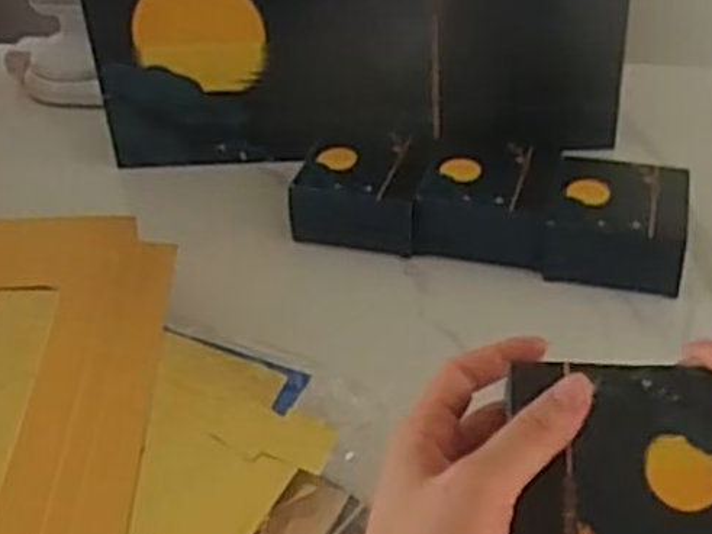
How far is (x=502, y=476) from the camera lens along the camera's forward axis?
32.9 cm

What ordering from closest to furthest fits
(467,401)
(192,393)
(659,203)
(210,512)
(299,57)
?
(467,401)
(210,512)
(192,393)
(659,203)
(299,57)

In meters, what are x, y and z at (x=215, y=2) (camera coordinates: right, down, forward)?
(-0.096, -0.182, 0.643)

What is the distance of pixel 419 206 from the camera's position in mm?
597

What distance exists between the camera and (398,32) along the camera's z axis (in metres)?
0.658

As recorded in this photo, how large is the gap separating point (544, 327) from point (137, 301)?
0.236 metres

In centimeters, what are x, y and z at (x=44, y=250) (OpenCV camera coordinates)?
(-18.1, -1.0, 56.1)

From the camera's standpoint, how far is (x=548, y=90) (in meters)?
0.684

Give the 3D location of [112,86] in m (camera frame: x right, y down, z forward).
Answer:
(-0.173, -0.129, 0.676)

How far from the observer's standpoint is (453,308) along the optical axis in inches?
22.56

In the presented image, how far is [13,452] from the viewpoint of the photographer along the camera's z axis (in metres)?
0.459

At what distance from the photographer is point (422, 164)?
61.9cm

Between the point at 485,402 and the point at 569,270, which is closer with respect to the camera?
the point at 485,402

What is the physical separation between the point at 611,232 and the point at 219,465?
26.9 centimetres

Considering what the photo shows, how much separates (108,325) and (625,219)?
1.005 feet

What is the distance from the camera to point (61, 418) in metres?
0.473

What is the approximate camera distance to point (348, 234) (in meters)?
0.616

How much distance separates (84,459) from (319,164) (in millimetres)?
254

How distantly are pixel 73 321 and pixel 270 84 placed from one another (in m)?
0.246

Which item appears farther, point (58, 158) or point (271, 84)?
point (58, 158)

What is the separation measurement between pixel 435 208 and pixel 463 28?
15.0 centimetres

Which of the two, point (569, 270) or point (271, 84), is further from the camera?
point (271, 84)

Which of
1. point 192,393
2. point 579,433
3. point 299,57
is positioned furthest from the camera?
point 299,57
